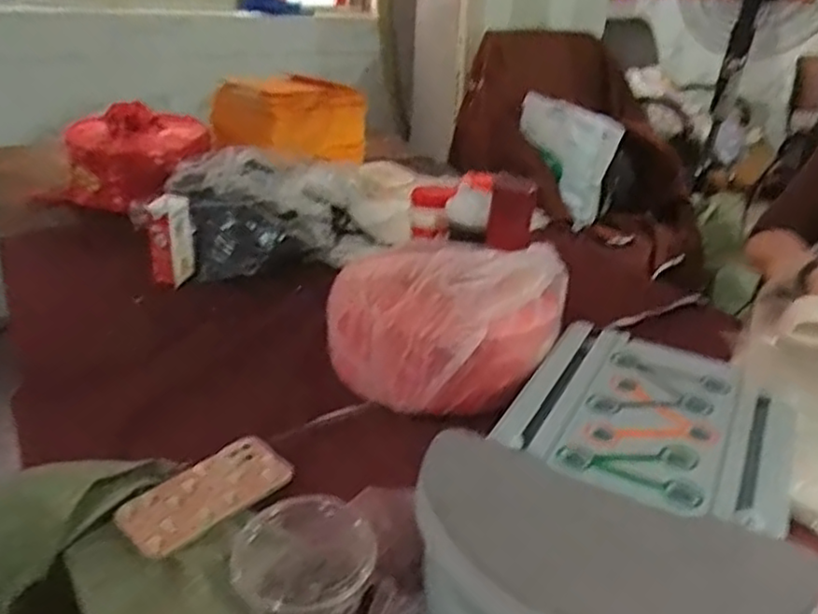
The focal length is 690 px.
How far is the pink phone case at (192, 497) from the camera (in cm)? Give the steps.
Edges: (129, 539), (279, 454)
Physical size ≈ 17.0 cm
Apparent size = √((279 - 129)² + (539 - 454)²) = 172 px
Depth = focal length · physical size / apparent size = 690 · 17.0 / 172 = 68.2 cm
